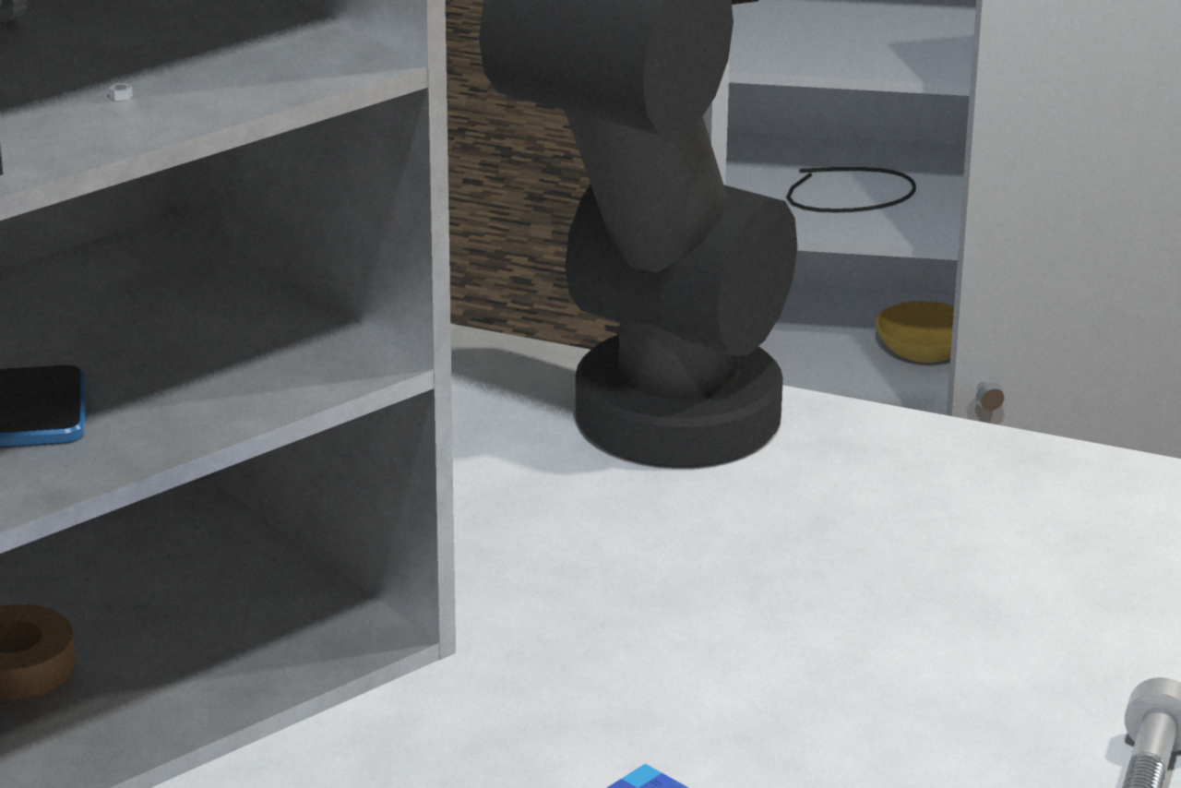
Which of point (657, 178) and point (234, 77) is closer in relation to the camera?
point (234, 77)

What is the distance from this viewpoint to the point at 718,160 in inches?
106.80

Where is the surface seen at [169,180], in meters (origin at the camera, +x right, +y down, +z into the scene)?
(-0.243, -0.123, 1.774)

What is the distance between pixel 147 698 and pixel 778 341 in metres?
1.64

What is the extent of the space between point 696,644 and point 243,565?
0.878 ft

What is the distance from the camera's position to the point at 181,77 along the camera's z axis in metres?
1.53

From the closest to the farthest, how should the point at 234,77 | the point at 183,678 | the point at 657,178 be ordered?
1. the point at 234,77
2. the point at 183,678
3. the point at 657,178

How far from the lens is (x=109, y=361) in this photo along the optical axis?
162.9cm

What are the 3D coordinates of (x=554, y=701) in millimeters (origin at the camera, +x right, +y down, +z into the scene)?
(-19, 168, 1677)

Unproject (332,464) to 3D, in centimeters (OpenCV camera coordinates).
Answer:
(-14.6, 4.0, 173.8)

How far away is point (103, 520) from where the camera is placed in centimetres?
181.8

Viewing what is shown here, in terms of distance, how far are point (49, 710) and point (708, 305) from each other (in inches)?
18.27

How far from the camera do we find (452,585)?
1695mm

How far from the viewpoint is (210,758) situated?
1.63m

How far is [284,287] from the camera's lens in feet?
5.59

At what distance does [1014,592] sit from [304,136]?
0.49m

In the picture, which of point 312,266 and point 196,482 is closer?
point 312,266

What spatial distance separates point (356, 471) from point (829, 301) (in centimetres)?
163.4

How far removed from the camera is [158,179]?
1.77 metres

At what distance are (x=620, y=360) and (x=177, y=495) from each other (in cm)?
29.0

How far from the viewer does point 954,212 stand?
3.09 m

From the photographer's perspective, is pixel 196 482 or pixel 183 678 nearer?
pixel 183 678

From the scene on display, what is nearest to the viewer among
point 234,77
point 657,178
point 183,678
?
point 234,77
